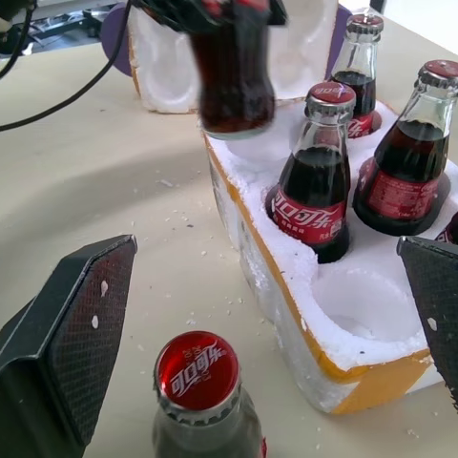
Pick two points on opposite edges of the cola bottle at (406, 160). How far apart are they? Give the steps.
Real size ≈ 12.2 cm
Edge pixels: (390, 234), (430, 61)
Size in pixels = √((430 − 390)² + (234 − 61)²) = 178 px
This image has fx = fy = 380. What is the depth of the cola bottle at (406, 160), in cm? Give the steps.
Distance = focal length × real size ÷ size in pixels = 380 × 12.2 ÷ 178 = 26.0 cm
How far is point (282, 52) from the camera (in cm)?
48.1
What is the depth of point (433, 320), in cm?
8.6
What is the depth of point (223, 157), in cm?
31.3
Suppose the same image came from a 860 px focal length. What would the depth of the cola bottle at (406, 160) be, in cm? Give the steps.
Distance = focal length × real size ÷ size in pixels = 860 × 12.2 ÷ 178 = 58.9 cm
